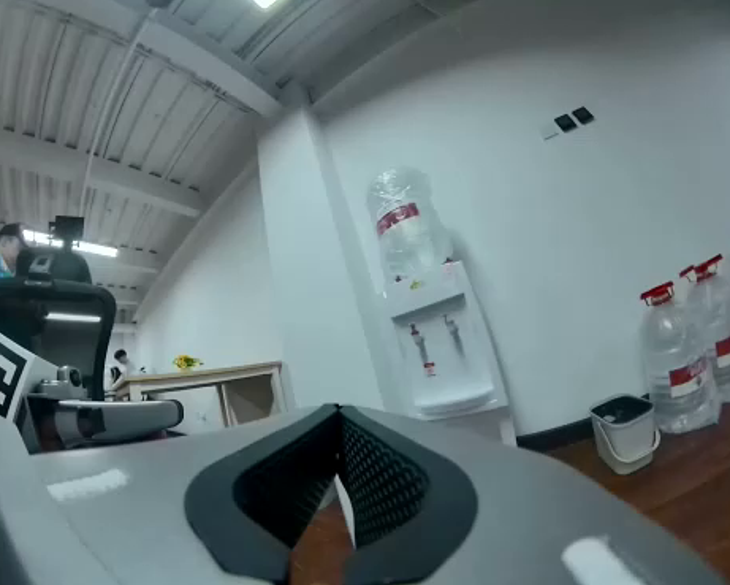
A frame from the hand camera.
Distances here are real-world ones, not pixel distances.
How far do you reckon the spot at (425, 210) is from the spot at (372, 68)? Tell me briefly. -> Looks like 155 centimeters.
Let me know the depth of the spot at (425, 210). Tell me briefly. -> It's 83 centimeters away.
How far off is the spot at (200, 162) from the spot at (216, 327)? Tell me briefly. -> Close to 184 centimeters.
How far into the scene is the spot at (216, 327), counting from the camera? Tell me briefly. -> That's 217 centimeters.
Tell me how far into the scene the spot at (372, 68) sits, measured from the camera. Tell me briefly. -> 144 centimeters, roughly.
